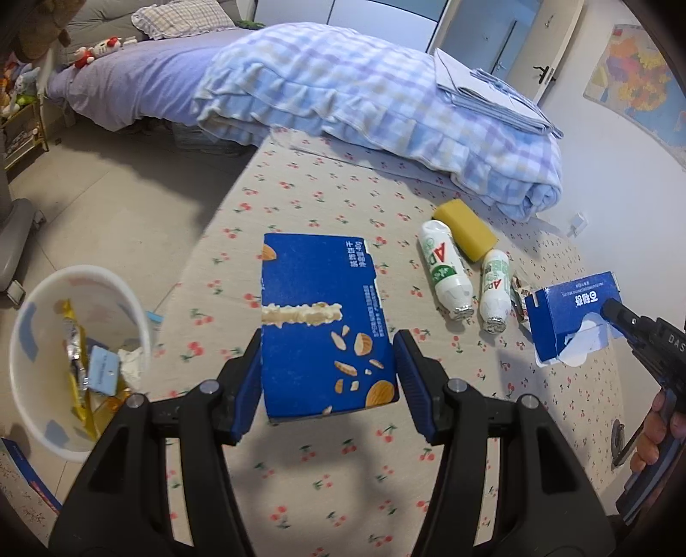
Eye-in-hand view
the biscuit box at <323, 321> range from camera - 0.114 m
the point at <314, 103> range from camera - 0.344 m
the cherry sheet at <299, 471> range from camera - 0.138 m
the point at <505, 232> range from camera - 0.386 m
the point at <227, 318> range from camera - 0.191 m
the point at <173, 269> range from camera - 0.531 m
